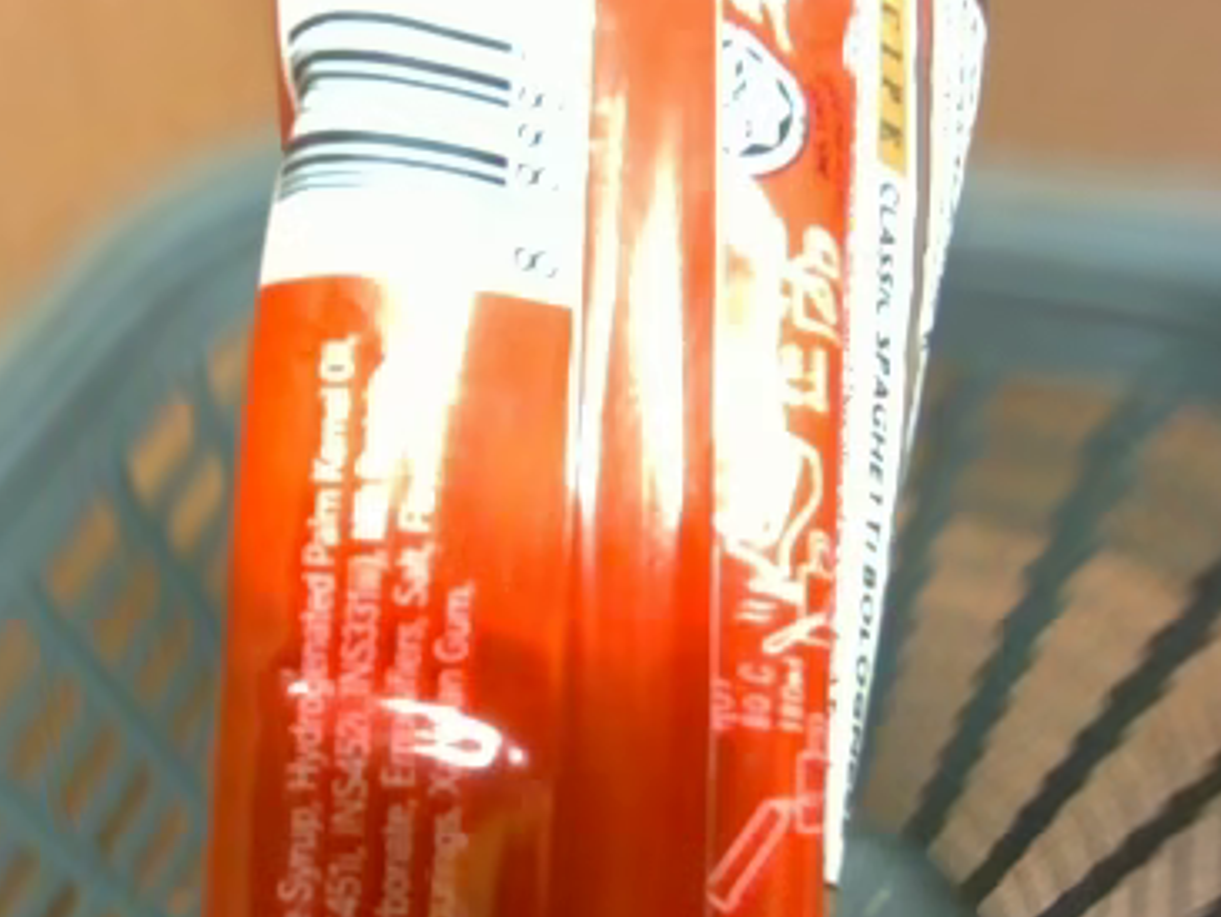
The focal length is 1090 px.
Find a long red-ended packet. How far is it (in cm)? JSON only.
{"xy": [613, 192], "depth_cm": 6.7}
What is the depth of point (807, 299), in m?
0.068
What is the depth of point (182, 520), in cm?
28.3
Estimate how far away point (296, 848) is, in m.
0.060
